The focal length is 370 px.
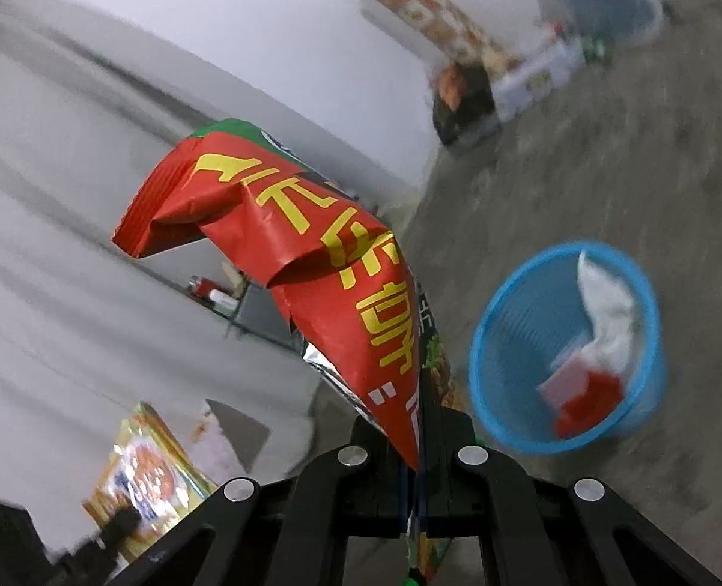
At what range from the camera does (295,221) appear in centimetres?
6.7

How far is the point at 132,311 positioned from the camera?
1.021 meters

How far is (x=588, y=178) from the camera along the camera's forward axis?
25.59 inches

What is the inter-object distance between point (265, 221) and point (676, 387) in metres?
0.559

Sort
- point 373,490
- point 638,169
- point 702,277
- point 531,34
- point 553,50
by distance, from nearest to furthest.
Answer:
point 373,490
point 702,277
point 638,169
point 553,50
point 531,34

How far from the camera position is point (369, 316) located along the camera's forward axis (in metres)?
0.068

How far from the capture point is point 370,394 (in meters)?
0.067

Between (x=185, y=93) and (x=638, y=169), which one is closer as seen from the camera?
(x=638, y=169)

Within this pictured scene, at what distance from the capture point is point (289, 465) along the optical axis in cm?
112.0

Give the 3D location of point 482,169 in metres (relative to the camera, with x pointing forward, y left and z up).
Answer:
(1.021, -0.356, 0.375)

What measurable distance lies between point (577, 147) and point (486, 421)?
2.285ft

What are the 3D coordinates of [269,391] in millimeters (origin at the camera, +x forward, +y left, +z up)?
(1197, 316, -330)

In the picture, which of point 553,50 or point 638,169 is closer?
point 638,169

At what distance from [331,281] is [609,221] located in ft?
2.279

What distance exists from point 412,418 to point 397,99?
1.400 m

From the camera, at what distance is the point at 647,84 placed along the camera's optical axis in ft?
1.857

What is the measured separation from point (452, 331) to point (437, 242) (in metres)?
0.326

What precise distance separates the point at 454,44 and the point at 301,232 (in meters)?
1.282

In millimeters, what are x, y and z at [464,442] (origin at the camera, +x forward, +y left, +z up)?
(83, -24, -37)

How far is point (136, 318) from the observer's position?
1.024 meters

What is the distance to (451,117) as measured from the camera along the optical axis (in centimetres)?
100.5

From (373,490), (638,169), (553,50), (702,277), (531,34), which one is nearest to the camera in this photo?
(373,490)

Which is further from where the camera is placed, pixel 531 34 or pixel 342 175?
pixel 342 175
